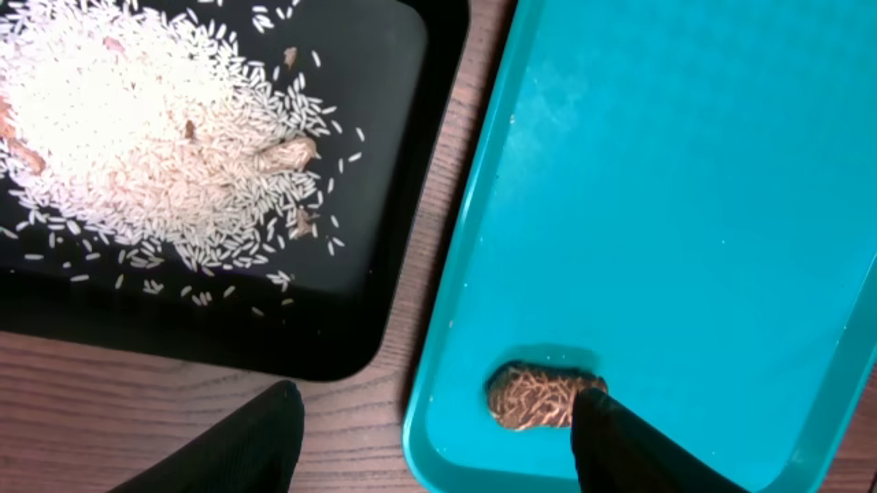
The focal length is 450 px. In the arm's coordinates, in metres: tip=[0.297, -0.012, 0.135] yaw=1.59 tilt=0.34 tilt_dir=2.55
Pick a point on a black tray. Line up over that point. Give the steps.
Black tray: pixel (385, 41)
Going straight down, the gripper lands at: (386, 269)
Error right in the image ~ 0.001 m
Error up in the image ~ 0.108 m
Image right, in the arm's axes = (cos(yaw), sin(yaw)) = (cos(1.59), sin(1.59)) = (-0.019, 1.000)
Image up, in the arm's axes = (-sin(yaw), cos(yaw)) = (-1.000, -0.019)
Move = error right * image right + error up * image up = 0.001 * (-0.019, 1.000) + 0.108 * (-1.000, -0.019) = (-0.108, -0.001) m
New position = tip + move = (0.297, -0.012) + (-0.108, -0.001) = (0.189, -0.013) m
Distance to move = sqrt((-0.108)**2 + (-0.001)**2) = 0.108 m
Already lined up (within 0.02 m)? 0.108 >= 0.02, so no
